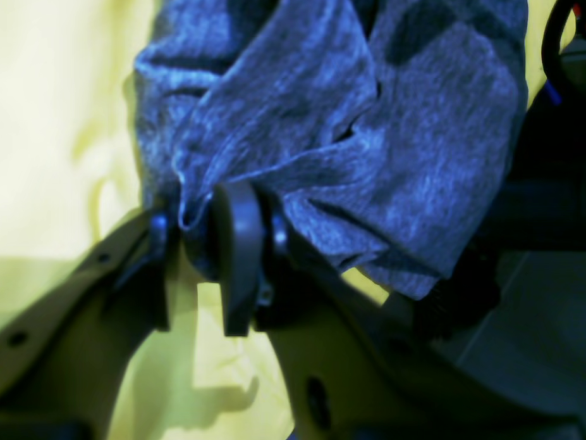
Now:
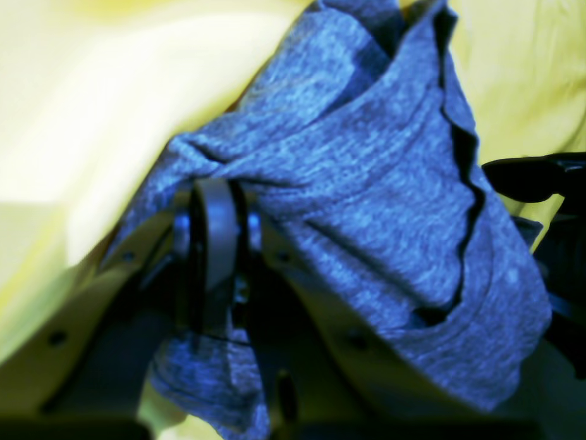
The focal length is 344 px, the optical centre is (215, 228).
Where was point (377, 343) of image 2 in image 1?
on the gripper
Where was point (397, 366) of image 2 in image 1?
on the gripper
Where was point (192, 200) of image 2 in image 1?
on the gripper
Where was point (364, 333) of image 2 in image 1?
on the gripper
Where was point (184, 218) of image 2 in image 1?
on the gripper
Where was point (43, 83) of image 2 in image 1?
out of view
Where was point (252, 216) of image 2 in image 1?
on the gripper
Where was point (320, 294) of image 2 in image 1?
on the gripper
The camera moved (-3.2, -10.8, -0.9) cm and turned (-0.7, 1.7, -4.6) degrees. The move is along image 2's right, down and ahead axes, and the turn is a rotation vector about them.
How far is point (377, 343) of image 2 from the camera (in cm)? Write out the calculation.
Same point in image 1: it moves with the camera, so can't triangulate
Depth ≈ 6.3 cm
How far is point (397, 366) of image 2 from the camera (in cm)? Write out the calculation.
Same point in image 1: it moves with the camera, so can't triangulate
Depth ≈ 5.8 cm
